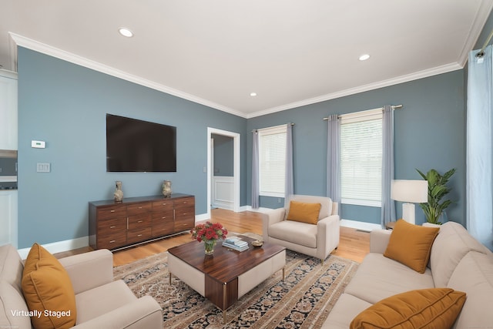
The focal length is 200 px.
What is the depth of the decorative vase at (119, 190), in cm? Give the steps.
Opposite edges: (118, 180), (118, 201)
Physical span ≈ 34.4 cm
Span in pixels = 201 - 180 = 21 px
Depth = focal length × physical span / span in pixels = 200 × 34.4 / 21 = 327.6 cm
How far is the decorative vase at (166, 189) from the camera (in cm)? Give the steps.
Opposite edges: (166, 180), (166, 197)
Physical span ≈ 32.1 cm
Span in pixels = 197 - 180 = 17 px
Depth = focal length × physical span / span in pixels = 200 × 32.1 / 17 = 377.6 cm
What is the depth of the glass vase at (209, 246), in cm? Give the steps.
Opposite edges: (209, 240), (209, 255)
Physical span ≈ 15.0 cm
Span in pixels = 255 - 240 = 15 px
Depth = focal length × physical span / span in pixels = 200 × 15.0 / 15 = 200.0 cm
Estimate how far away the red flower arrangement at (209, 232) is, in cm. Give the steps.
Opposite edges: (190, 232), (227, 230)
Physical span ≈ 36.1 cm
Span in pixels = √((227 - 190)² + (232 - 230)²) = 37 px
Depth = focal length × physical span / span in pixels = 200 × 36.1 / 37 = 195.1 cm
